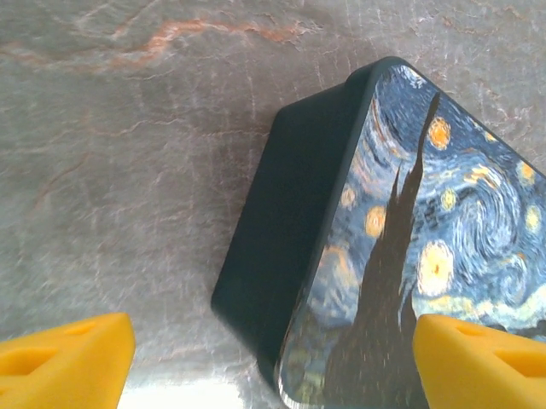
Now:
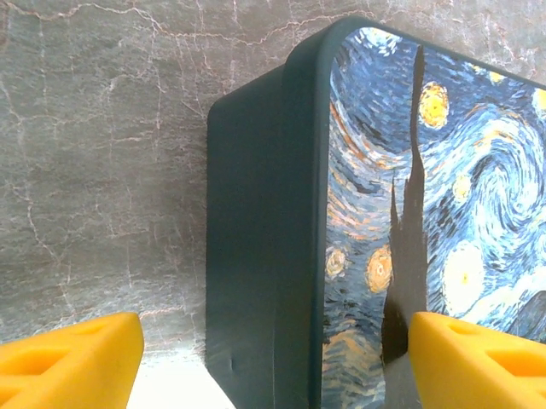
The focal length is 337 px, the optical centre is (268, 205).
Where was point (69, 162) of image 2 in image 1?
[126, 238]
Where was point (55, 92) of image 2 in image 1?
[118, 187]
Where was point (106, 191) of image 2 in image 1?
[151, 258]
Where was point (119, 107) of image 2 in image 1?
[162, 194]
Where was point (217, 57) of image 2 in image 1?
[238, 148]
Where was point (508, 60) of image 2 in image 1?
[502, 120]
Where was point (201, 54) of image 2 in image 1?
[226, 148]
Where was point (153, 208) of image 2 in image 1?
[185, 269]
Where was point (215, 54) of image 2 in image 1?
[237, 146]
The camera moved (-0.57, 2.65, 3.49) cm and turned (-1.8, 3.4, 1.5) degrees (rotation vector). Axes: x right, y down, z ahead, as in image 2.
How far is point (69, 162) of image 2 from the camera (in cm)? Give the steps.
Match in image 1: (126, 238)
Lens distortion: small
Without the rotation = (126, 238) rotated by (1.8, -3.4, -1.5) degrees = (103, 232)
Disparity in y = 232 − 162 = 70 px
Pixels from centre = 232 − 205 = 27 px
Depth = (focal length × move down − pixels from centre × move ahead) / disparity = (337 × 2.65 − 27 × 3.49) / 70 = (893.05 − 94.23) / 70 = 798.82 / 70 = 11.4 cm
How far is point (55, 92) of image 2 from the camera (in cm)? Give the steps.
Match in image 1: (118, 187)
Lens distortion: small
Without the rotation = (118, 187) rotated by (1.8, -3.4, -1.5) degrees = (92, 180)
Disparity in y = 180 − 92 = 88 px
Pixels from centre = 180 − 205 = -25 px
Depth = (focal length × move down − pixels from centre × move ahead) / disparity = (337 × 2.65 − (-25) × 3.49) / 88 = (893.05 − (-87.25)) / 88 = 980.3 / 88 = 11.1 cm
